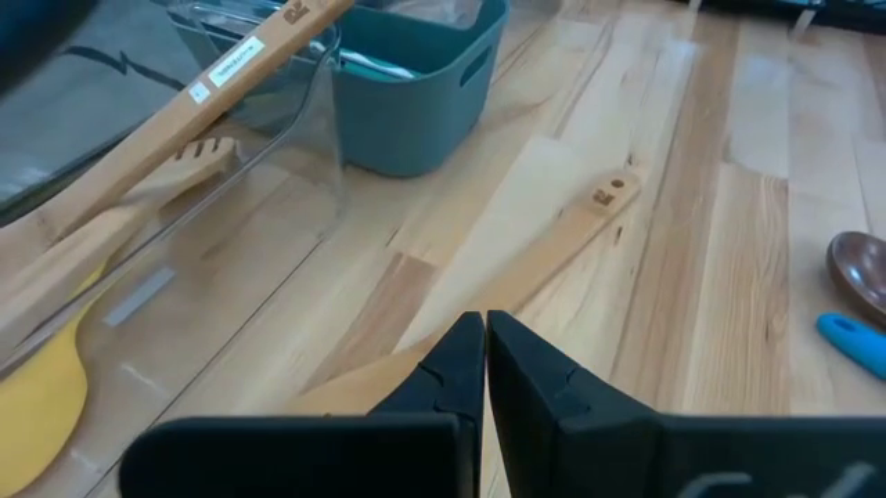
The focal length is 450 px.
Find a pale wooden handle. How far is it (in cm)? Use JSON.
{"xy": [284, 33], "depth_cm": 20.6}
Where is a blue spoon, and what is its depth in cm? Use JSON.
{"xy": [853, 338], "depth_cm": 21.4}
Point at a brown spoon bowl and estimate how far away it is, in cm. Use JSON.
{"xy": [856, 249], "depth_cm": 23.8}
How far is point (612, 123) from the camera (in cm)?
34.7
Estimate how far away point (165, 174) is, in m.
0.25
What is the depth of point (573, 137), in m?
0.34
